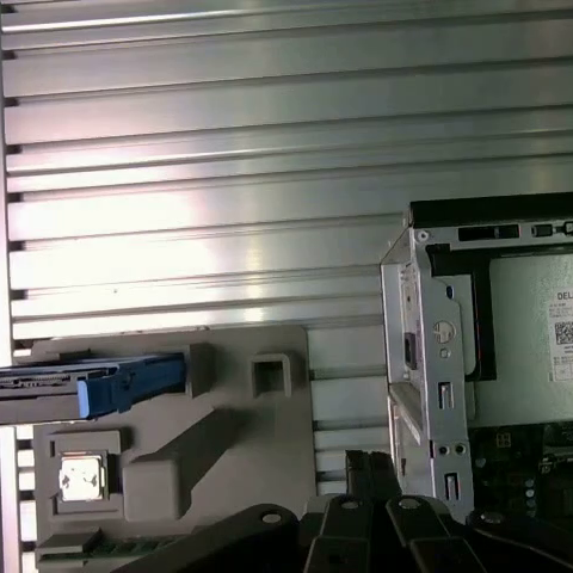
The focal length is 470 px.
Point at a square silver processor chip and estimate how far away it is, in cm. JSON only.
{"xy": [82, 476], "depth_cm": 35.1}
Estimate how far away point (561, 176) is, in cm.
37.9
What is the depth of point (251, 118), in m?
0.383
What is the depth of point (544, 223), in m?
0.206
